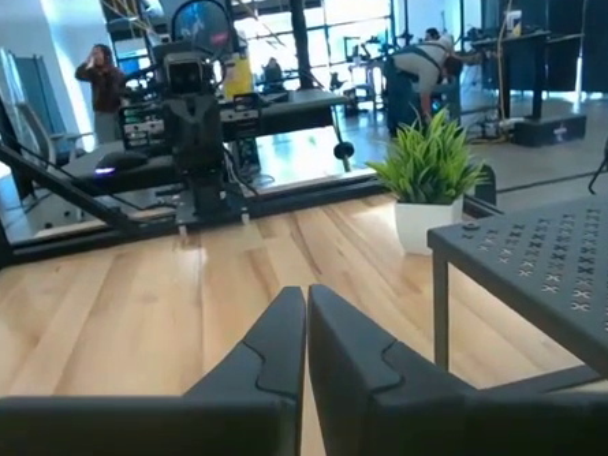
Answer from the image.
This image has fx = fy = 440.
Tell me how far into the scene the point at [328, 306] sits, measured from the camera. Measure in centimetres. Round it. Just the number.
9
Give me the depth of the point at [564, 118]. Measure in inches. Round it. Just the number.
161
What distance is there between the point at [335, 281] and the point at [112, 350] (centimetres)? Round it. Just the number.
25
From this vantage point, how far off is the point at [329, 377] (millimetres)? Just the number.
82
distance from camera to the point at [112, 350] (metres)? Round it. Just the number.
0.43
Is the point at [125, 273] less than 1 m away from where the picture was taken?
Yes
